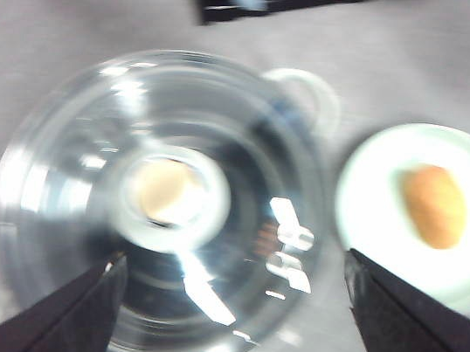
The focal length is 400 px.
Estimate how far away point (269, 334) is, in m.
0.284
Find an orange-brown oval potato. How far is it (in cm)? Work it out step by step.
Pixel: (434, 199)
Edges: (418, 169), (456, 244)
Size in pixels = √((456 − 418)² + (244 − 169)²) = 84 px
True size ≈ 8.4 cm
Distance from the camera = focal length × true size / size in pixels = 400 × 8.4 / 84 = 40.0 cm
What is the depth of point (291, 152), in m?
0.328
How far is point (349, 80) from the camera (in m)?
0.486
